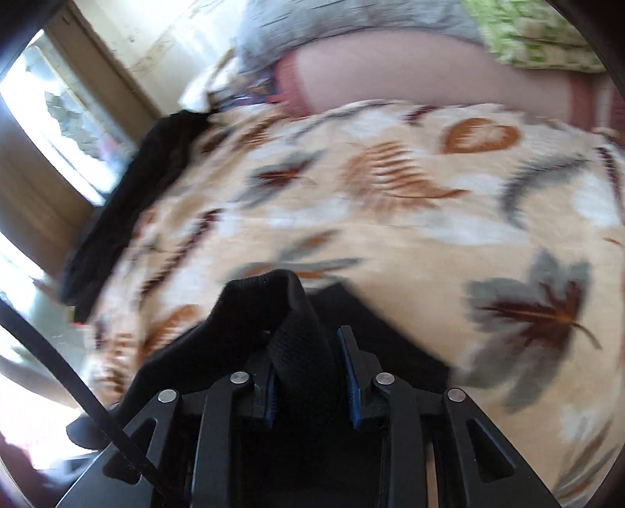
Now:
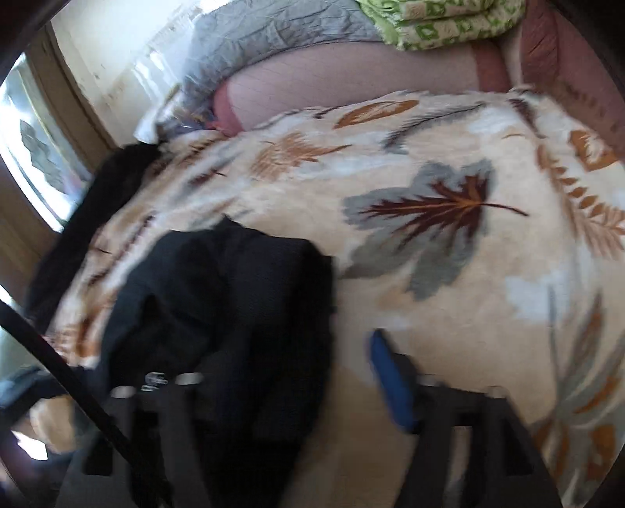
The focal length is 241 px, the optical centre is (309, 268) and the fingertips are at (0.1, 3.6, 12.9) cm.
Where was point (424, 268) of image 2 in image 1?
[520, 385]
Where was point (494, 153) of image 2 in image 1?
[595, 257]
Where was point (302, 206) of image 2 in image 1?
[427, 279]
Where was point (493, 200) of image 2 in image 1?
[581, 320]
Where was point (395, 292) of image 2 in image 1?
[495, 403]
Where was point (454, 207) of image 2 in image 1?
[554, 322]
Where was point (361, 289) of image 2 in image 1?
[472, 396]
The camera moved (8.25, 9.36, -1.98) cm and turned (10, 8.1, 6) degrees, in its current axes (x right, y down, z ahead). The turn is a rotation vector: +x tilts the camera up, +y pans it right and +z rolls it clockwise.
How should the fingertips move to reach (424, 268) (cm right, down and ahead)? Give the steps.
Same point in image 1: (520, 385)
Lens distortion: too large to triangulate
Estimated depth: about 13.8 cm
Right of the camera: about 7.2 cm
Down from the camera: about 0.0 cm
From the fingertips = (right, down, depth) - fingertips = (7.2, 0.0, 13.8) - (0.1, 3.6, 12.9) = (7.1, -3.6, 0.9) cm
If I closed now, would that point be between the fingertips? no
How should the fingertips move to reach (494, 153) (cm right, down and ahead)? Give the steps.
Same point in image 1: (595, 257)
Lens distortion: too large to triangulate
Estimated depth: about 16.4 cm
Right of the camera: about 18.3 cm
Down from the camera: about -11.4 cm
From the fingertips = (right, down, depth) - fingertips = (18.3, -11.4, 16.4) - (0.1, 3.6, 12.9) = (18.2, -15.0, 3.5) cm
If I closed now, would that point be between the fingertips? no
